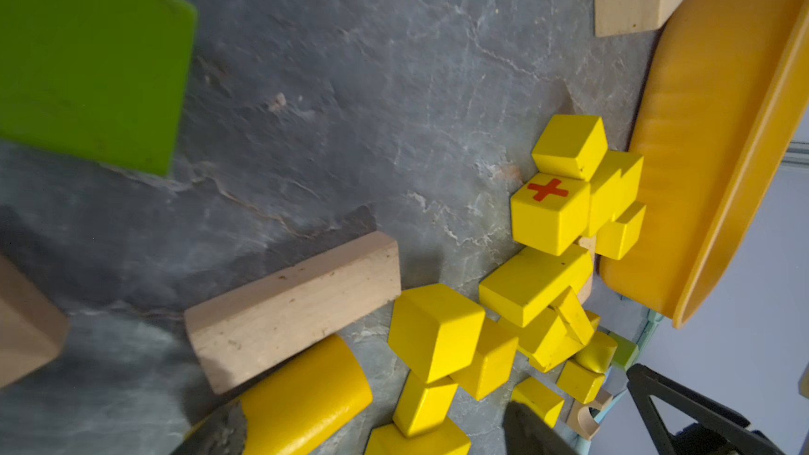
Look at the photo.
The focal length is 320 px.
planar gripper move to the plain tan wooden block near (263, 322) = Left by 1.3 in and up by 0.9 in
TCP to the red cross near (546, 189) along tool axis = 4.0 in
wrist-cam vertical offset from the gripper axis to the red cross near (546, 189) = Up by 1.4 in
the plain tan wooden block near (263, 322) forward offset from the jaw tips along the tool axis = 0.6 in
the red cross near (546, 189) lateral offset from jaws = Right by 3.9 in
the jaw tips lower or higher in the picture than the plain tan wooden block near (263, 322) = Lower
